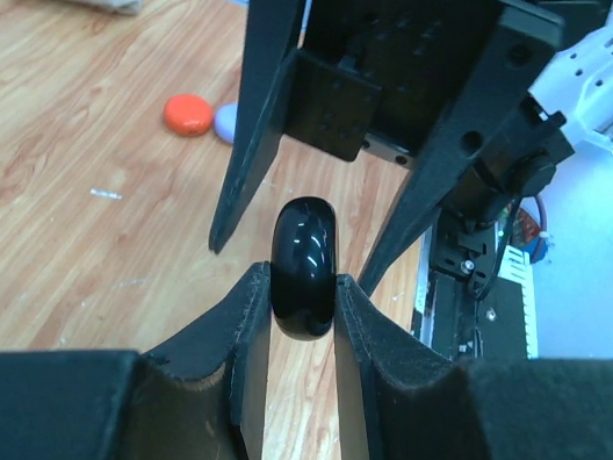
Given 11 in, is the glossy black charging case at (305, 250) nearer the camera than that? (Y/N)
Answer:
Y
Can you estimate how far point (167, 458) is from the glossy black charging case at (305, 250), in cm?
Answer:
8.9
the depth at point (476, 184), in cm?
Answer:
45.1
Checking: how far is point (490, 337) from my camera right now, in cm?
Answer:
42.2
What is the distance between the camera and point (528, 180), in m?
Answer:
0.398
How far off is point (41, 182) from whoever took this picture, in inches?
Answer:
15.0
